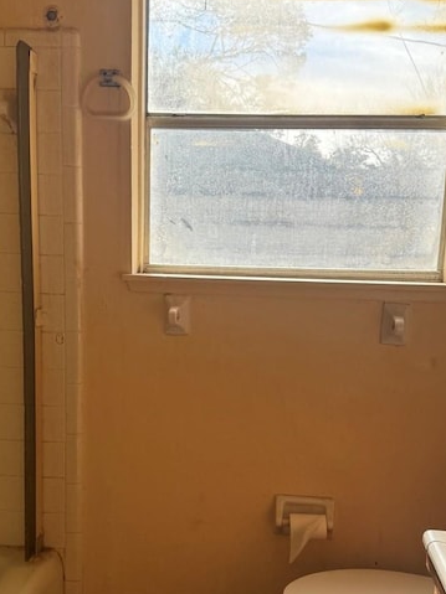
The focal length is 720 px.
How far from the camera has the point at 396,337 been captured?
2.02m

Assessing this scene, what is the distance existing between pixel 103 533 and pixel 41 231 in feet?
3.04

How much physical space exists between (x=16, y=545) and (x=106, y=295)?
2.71 ft

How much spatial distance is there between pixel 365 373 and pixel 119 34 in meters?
1.16

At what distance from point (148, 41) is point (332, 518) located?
147 cm

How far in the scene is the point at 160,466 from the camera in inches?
83.3

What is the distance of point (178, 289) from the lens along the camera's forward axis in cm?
206

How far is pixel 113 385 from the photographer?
2110mm

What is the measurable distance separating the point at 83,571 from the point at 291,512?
26.5 inches

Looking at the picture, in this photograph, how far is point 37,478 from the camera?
2.08 meters

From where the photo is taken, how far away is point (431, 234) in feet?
6.84

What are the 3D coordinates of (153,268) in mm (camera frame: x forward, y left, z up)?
(2131, 204, 81)

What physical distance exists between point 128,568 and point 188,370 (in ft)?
2.14

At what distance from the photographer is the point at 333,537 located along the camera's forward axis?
6.81ft

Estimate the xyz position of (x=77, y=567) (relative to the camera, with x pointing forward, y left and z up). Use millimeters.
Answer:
(2139, 448, -834)

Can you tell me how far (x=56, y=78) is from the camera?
6.74 ft

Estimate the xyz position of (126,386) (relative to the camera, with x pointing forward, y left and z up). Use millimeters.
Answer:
(2106, 286, -265)

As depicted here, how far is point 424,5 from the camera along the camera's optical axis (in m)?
2.06
